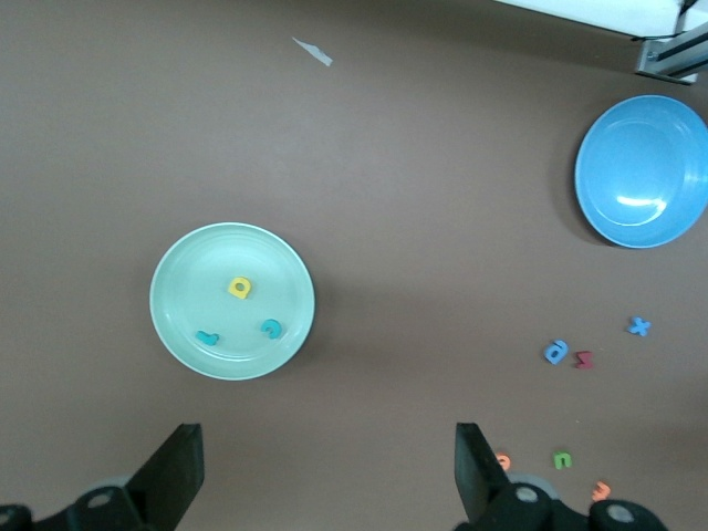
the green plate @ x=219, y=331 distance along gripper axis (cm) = 37.9
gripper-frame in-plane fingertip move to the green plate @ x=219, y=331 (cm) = left by 16.6 / down by 4.9
